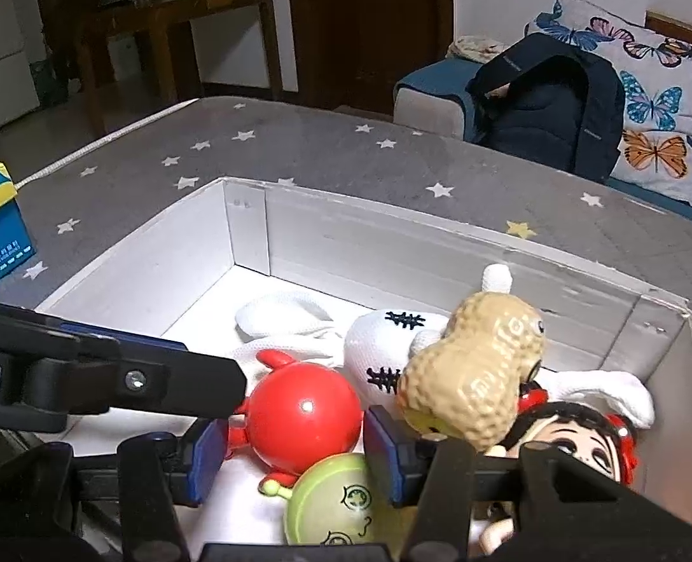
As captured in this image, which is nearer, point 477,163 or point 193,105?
point 477,163

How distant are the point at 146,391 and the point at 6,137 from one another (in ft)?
13.391

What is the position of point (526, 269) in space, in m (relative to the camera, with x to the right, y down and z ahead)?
(0.089, -0.006, 0.221)

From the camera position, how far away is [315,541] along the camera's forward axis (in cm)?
13.6

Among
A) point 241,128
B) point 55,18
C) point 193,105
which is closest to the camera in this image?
point 241,128

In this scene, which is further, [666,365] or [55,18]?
[55,18]

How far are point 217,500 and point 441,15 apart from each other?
202.5cm

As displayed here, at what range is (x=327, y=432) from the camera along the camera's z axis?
0.175 metres

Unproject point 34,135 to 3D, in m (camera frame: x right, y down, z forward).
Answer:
(-2.287, -1.133, 2.850)

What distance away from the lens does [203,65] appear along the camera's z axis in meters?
2.649

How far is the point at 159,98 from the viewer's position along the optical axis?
3010 millimetres

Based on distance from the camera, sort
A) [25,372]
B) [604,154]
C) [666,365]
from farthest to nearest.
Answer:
[604,154], [666,365], [25,372]

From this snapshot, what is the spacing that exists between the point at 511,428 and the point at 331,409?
7.1 centimetres

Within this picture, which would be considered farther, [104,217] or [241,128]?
[241,128]

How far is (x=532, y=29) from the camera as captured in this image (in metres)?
1.335

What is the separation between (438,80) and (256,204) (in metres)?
1.055

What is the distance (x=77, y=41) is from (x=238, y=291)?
251.2 centimetres

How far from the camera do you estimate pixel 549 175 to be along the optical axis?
436 mm

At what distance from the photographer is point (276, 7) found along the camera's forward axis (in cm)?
213.8

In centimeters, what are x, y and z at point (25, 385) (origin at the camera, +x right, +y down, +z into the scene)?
(-5.9, 1.9, 7.2)

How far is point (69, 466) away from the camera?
74mm

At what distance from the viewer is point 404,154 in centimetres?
46.8

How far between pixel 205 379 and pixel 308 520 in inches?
2.33
